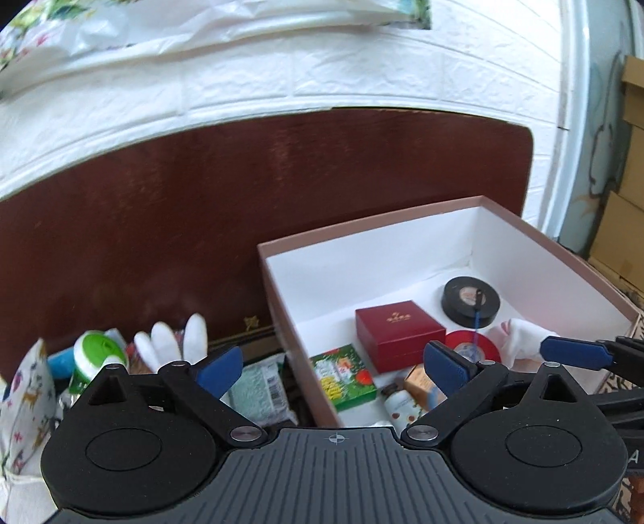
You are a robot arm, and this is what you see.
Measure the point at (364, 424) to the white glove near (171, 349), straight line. Around 19.2 cm.
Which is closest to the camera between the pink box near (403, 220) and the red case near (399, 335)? The red case is closer to the camera.
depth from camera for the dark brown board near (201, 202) Approximately 24.0 cm.
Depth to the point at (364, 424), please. 25.4 cm from the camera.
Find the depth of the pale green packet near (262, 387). It's 26.1 cm away.
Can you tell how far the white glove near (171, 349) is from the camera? 24.3 cm from the camera.
